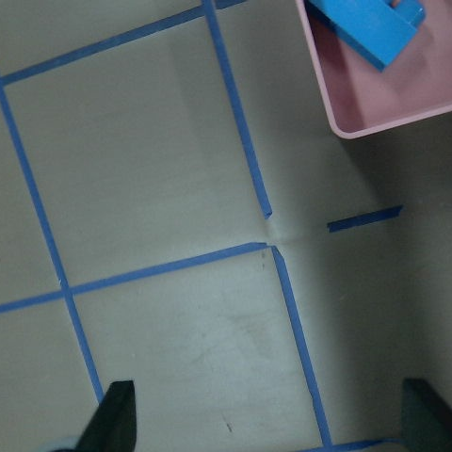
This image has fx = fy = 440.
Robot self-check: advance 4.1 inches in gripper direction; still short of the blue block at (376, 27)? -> Yes
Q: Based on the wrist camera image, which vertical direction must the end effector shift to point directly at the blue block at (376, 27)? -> Up in the wrist-cam view.
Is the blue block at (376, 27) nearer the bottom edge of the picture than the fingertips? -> No.
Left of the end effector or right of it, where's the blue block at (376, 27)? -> My answer: right.
